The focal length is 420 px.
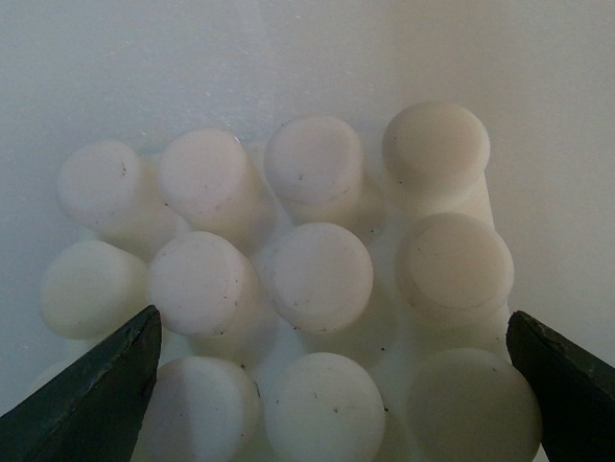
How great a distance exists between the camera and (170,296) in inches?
3.80

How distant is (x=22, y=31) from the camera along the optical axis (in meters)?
0.18

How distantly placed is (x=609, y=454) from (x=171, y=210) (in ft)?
0.36

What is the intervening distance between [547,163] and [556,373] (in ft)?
0.23

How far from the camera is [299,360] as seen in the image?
90 millimetres

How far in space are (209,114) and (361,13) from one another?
0.07 metres

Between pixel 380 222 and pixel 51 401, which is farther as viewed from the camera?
pixel 380 222

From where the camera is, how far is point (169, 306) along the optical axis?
0.10 m

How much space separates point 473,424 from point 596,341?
2.14 inches

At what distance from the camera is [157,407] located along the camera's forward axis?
8.9cm

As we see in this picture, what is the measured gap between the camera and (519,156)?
13.0 centimetres

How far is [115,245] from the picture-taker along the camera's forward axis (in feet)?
0.38

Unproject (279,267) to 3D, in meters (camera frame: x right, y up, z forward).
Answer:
(-0.006, -0.008, 0.095)

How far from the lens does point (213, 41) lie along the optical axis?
0.527ft

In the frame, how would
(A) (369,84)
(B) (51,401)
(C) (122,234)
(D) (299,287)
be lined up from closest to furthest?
(B) (51,401)
(D) (299,287)
(C) (122,234)
(A) (369,84)

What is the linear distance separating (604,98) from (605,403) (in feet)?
0.34

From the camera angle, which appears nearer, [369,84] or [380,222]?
[380,222]

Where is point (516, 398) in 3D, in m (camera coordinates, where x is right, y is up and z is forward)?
(0.041, -0.033, 0.081)

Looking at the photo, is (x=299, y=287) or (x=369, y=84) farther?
(x=369, y=84)

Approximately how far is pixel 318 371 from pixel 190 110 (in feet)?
0.36

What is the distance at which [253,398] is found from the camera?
3.83 inches

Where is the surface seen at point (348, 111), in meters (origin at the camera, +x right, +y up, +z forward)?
(0.014, 0.041, 0.143)

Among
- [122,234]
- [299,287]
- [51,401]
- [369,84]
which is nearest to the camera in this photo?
[51,401]
